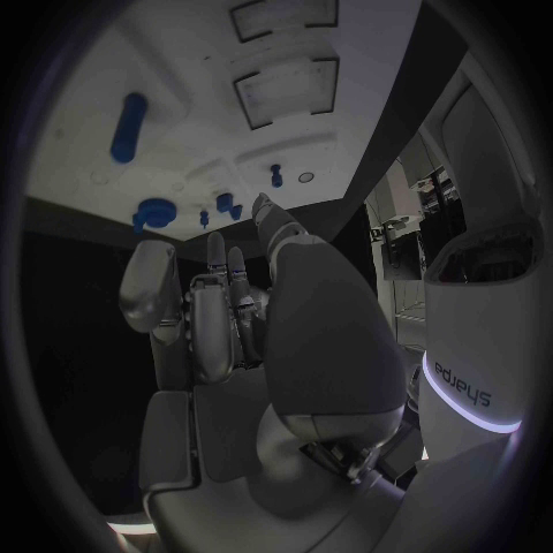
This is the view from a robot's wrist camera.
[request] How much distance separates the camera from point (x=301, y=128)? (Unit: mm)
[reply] 125mm
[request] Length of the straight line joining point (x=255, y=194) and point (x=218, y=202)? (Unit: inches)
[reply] 2.2in
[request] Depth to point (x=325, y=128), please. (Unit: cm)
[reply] 12.6cm
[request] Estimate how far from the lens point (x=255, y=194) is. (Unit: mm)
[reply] 222mm
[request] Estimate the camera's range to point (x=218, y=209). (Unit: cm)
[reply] 20.5cm
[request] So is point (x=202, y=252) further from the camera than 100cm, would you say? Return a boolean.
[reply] false
